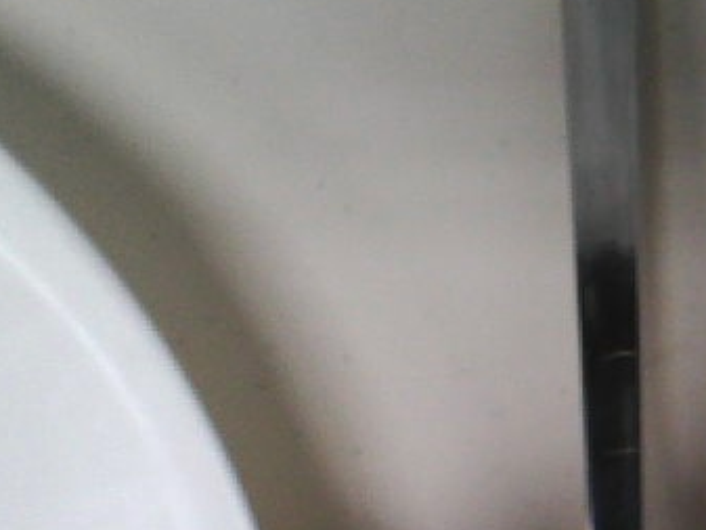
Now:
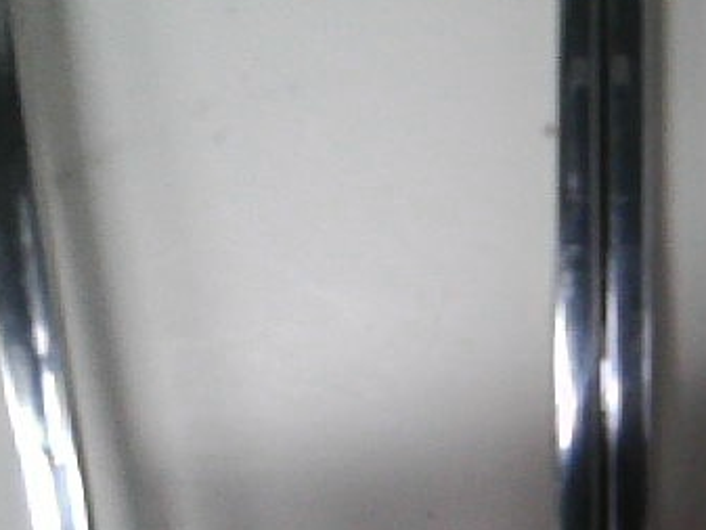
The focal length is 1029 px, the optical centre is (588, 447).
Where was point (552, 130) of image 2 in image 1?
out of view
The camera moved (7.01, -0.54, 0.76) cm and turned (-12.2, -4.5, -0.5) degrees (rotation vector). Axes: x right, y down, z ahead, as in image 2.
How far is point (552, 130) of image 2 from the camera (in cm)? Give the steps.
Same point in image 1: out of view, so can't triangulate
Depth ≈ 10.7 cm
